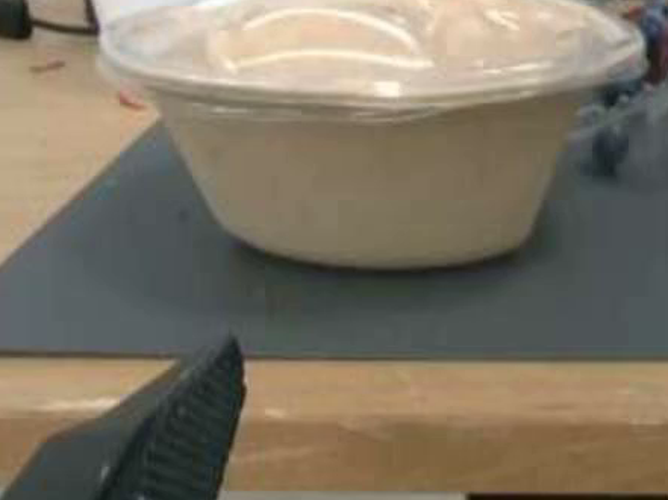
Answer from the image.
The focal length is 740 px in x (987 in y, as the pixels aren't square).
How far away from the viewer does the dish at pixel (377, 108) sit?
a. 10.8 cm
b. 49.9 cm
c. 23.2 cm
c

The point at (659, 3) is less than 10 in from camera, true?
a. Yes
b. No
b

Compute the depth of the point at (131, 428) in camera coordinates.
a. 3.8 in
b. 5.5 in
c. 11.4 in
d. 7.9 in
a

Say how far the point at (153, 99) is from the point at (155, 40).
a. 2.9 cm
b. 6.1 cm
b

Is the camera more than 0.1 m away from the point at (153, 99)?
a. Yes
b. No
a

